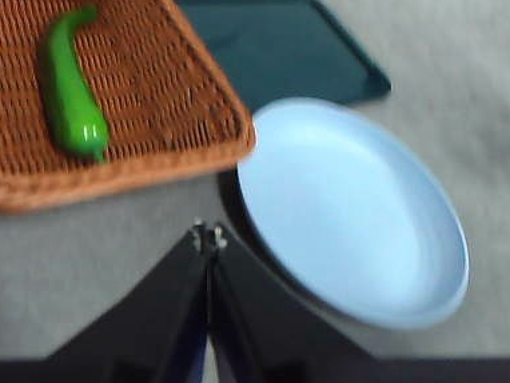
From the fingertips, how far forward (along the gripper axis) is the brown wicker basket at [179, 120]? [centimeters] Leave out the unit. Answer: 28.8
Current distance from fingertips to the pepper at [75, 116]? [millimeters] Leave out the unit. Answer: 257
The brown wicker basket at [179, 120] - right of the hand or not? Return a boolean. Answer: False
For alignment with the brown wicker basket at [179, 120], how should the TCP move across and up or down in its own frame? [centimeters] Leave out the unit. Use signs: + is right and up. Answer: -2.1, -7.9
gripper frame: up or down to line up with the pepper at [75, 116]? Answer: down
